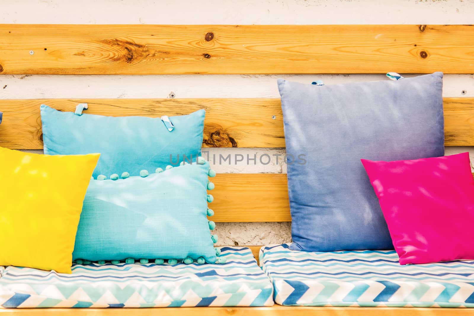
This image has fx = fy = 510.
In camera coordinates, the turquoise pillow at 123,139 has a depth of 1.59 meters.
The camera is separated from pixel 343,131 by 1.60 meters.
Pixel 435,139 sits 1.62 meters from the camera.
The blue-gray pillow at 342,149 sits 1.60 meters from the camera.
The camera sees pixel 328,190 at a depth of 1.59 meters.
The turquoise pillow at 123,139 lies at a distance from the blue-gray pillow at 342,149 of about 0.68 meters.
